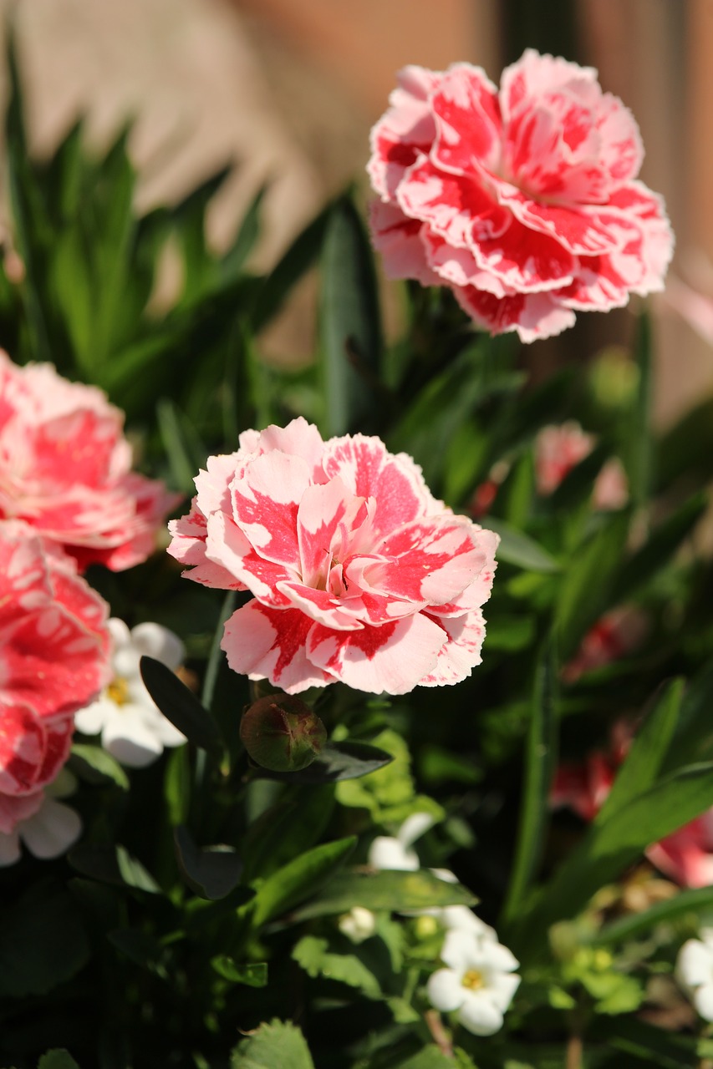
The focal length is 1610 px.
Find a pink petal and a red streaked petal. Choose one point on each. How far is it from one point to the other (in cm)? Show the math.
Pink petal: pixel (379, 655), depth: about 20.3 cm
Red streaked petal: pixel (272, 647), depth: about 20.3 cm
Gap across the image: about 1.4 cm
Depth gap = 20.3 - 20.3 = 0.0 cm
Total distance = sqrt(gap across the image^2 + depth gap^2) = sqrt(1.4^2 + 0.0^2) = 1.4 cm
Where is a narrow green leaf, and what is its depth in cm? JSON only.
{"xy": [536, 779], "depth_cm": 28.4}
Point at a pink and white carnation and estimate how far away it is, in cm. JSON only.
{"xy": [336, 562], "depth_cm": 21.5}
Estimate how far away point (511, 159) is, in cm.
24.6
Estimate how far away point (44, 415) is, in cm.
27.2
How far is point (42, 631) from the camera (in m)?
0.236
